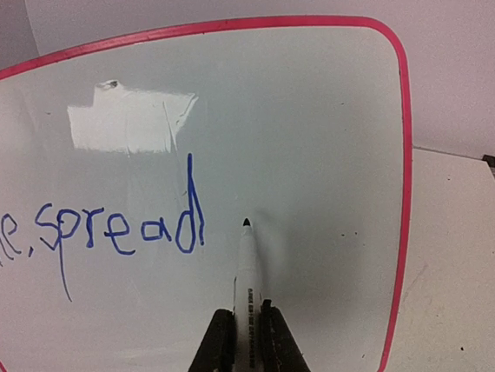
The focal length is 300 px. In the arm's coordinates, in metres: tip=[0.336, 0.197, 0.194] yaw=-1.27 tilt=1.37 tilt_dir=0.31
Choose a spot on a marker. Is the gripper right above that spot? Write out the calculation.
Marker: pixel (247, 368)
Going straight down, the gripper lands at: (252, 321)
Offset right in the image: about -0.002 m
Offset up in the image: about -0.019 m
Image right, in the arm's axes = (cos(yaw), sin(yaw)) = (cos(-1.27), sin(-1.27)) = (0.296, -0.955)
Image up, in the arm's axes = (-sin(yaw), cos(yaw)) = (0.955, 0.296)
Move = offset right * image right + offset up * image up = -0.002 * (0.296, -0.955) + (-0.019) * (0.955, 0.296) = (-0.019, -0.004) m
Goal = tip + move = (0.336, 0.197) + (-0.019, -0.004) = (0.317, 0.193) m
Distance to move = sqrt((-0.019)^2 + (-0.004)^2) = 0.019 m
Lined up (within 0.02 m)? 0.019 < 0.02, so yes
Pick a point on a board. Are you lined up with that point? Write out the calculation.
Board: pixel (127, 150)
Going straight down, the gripper lands at: (252, 321)
Offset right in the image: about -0.063 m
Offset up in the image: about 0.080 m
Image right, in the arm's axes = (cos(yaw), sin(yaw)) = (cos(-1.27), sin(-1.27)) = (0.296, -0.955)
Image up, in the arm's axes = (-sin(yaw), cos(yaw)) = (0.955, 0.296)
Move = offset right * image right + offset up * image up = -0.063 * (0.296, -0.955) + 0.080 * (0.955, 0.296) = (0.058, 0.084) m
Goal = tip + move = (0.336, 0.197) + (0.058, 0.084) = (0.394, 0.281) m
Distance to move = sqrt(0.058^2 + 0.084^2) = 0.102 m
Lined up (within 0.02 m)? 0.102 >= 0.02, so no
